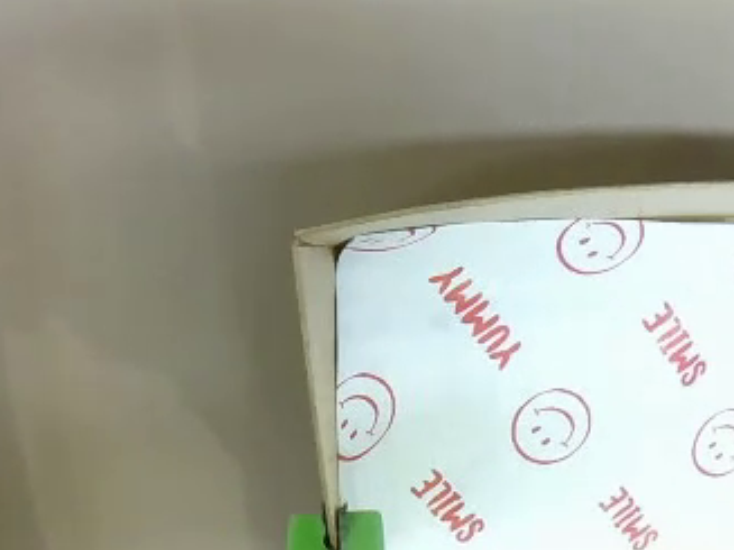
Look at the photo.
Measured from the camera, point (407, 288) is 15.2cm away.
The camera is separated from point (674, 102) by 15.5cm.
The range from the camera to point (490, 41) is 14.9cm.
Going straight from point (490, 41) to point (407, 288) covers 5.0cm.
Point (79, 223) is at a depth of 15.2cm.
